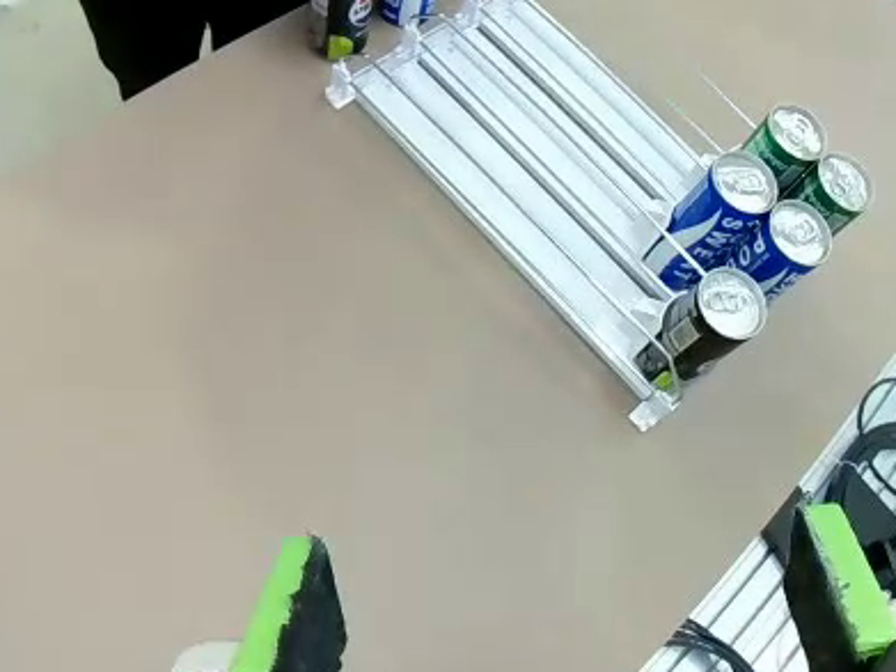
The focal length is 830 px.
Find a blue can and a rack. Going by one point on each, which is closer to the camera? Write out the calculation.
Blue can: at (734, 198), depth ≈ 55.1 cm
Rack: at (530, 131), depth ≈ 70.2 cm
Compare the depths: 55.1 < 70.2
Closer to the camera: blue can
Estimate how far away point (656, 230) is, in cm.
69.2
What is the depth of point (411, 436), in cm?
57.7
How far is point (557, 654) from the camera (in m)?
0.54
